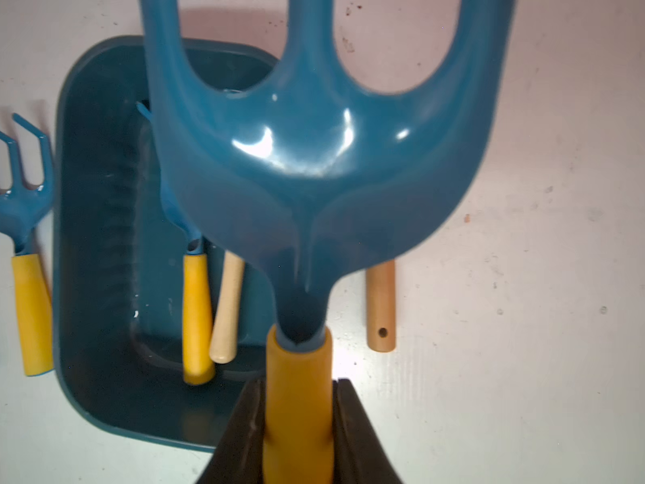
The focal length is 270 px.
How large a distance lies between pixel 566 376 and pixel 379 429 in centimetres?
15.9

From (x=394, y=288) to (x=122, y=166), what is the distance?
9.38 inches

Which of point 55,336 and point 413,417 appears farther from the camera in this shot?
point 413,417

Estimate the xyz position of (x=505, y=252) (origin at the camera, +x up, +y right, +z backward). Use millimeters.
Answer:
(-8, 146, -228)

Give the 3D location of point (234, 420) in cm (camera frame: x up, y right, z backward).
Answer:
(-3.9, -2.1, -6.3)

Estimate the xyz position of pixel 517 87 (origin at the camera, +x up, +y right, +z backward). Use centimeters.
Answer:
(11.0, 14.8, -21.7)

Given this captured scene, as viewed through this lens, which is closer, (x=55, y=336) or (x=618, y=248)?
(x=55, y=336)

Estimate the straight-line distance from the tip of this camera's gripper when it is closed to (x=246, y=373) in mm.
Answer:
156

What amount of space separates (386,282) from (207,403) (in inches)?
6.34

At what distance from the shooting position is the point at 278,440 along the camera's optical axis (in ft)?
0.221

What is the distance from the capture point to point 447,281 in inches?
9.10

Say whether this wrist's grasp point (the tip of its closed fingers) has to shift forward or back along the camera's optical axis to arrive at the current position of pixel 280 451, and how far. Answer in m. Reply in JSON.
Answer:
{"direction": "back", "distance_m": 0.029}

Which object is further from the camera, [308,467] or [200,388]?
[200,388]

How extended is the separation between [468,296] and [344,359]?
0.115m

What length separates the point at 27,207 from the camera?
22.3 centimetres

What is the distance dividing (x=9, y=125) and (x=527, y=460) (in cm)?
52.8

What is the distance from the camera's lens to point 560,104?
0.715 ft

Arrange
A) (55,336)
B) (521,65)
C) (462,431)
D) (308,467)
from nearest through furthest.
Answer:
1. (308,467)
2. (55,336)
3. (521,65)
4. (462,431)

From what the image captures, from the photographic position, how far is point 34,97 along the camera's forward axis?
0.219 meters

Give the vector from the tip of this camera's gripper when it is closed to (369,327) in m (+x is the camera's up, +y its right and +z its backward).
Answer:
(-0.012, 0.041, -0.120)

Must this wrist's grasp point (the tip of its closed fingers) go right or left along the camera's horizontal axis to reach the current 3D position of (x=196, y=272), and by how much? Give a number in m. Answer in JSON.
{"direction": "left", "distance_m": 0.098}

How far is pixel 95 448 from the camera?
249 mm

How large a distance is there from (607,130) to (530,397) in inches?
8.05

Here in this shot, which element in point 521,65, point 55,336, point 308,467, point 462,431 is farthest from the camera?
point 462,431

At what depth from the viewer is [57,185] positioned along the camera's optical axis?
0.557 ft

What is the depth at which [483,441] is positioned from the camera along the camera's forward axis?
0.243 m

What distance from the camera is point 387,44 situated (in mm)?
216
